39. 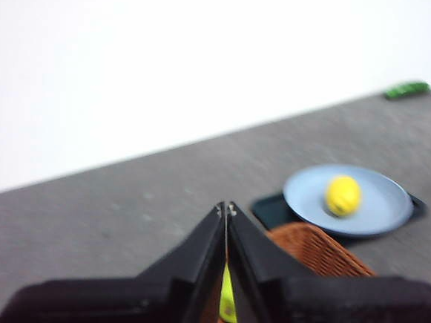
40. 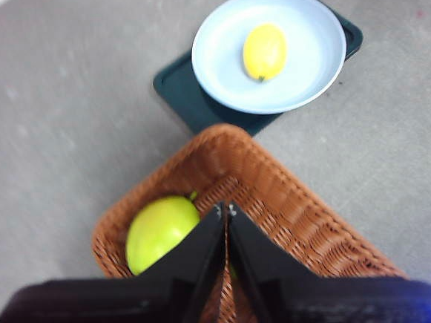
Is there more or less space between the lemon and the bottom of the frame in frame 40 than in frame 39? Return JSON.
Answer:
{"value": "more"}
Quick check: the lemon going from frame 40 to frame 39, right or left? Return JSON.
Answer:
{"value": "right"}
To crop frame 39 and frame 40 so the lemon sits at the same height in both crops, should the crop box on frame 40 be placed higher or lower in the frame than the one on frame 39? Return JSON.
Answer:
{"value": "higher"}
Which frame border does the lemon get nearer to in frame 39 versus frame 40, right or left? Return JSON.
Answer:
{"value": "right"}
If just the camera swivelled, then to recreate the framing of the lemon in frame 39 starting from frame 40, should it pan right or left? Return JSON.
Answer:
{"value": "left"}
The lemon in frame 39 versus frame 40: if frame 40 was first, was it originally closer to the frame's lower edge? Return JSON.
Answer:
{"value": "no"}
